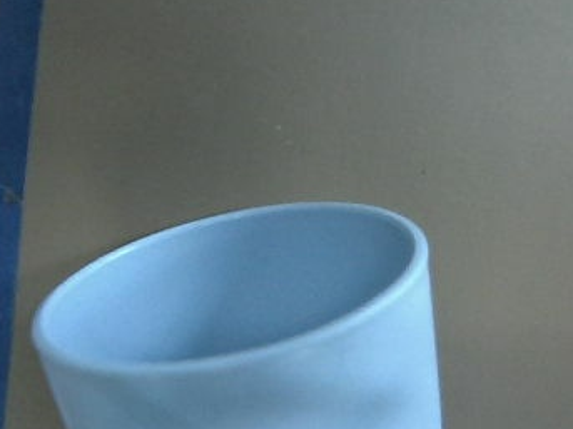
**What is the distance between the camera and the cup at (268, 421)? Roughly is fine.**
13 cm

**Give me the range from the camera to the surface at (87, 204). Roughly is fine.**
18 cm

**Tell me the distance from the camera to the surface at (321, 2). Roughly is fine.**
19 cm

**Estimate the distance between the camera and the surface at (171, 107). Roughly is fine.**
19 cm

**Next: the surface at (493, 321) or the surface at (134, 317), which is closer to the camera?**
the surface at (134, 317)

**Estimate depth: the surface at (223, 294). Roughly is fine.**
19 cm

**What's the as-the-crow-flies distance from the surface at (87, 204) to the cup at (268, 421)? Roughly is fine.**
8 cm

